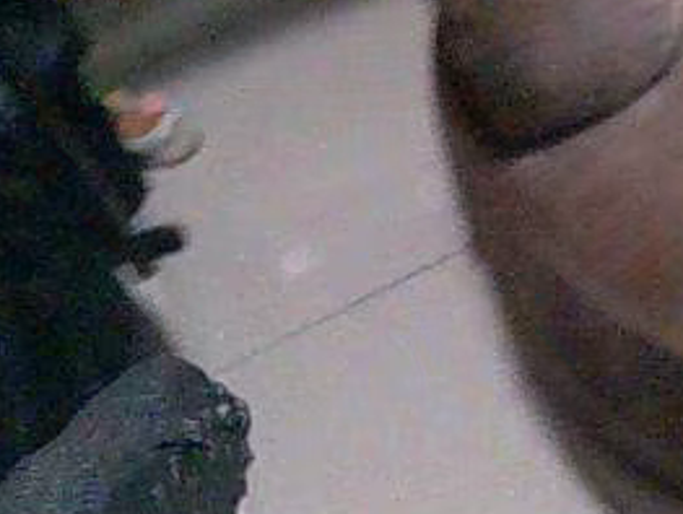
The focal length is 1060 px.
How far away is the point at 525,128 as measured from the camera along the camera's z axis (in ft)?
1.819

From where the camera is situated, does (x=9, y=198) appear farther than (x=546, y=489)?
Yes

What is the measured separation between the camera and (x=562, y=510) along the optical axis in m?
0.813

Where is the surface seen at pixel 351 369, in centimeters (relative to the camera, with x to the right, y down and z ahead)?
(1.1, 10.5, 96.7)

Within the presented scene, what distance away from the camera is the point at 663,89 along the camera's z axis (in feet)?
1.785

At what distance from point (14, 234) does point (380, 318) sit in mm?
351

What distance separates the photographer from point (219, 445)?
9.8 cm

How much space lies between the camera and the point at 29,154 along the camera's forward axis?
105.3 cm

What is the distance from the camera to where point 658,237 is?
1.609ft

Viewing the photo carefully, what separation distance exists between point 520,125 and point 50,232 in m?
0.619

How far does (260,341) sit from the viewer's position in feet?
3.361

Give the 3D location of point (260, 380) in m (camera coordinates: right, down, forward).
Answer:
(-0.073, 0.116, 0.990)

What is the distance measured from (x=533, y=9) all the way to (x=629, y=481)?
0.374 meters

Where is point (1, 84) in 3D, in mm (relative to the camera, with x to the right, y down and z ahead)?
(-292, -149, 973)

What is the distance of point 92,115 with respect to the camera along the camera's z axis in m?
1.148

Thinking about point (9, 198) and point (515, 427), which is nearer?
point (515, 427)

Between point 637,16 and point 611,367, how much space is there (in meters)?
0.180

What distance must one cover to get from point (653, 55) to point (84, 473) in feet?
1.647

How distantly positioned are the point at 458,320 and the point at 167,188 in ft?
1.361

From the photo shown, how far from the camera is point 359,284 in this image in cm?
103.6
